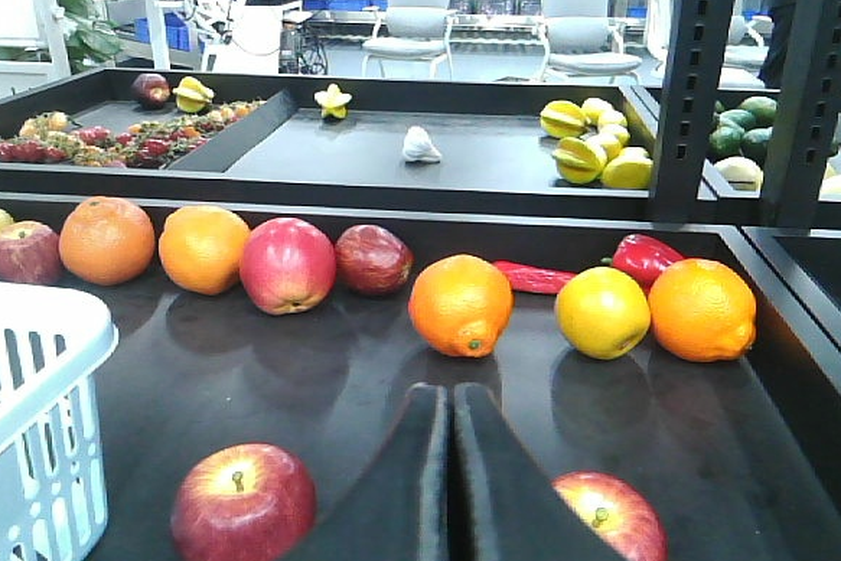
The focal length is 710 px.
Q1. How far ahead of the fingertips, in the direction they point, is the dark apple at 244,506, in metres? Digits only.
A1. 0.208

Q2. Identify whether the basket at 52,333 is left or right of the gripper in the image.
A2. left

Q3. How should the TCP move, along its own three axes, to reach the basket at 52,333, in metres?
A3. left by 0.234; down by 0.123; forward by 0.282

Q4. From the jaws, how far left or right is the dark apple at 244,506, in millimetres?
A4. left by 109

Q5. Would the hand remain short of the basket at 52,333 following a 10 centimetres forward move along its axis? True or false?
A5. true

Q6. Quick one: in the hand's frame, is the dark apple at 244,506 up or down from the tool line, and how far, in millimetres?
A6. down by 188

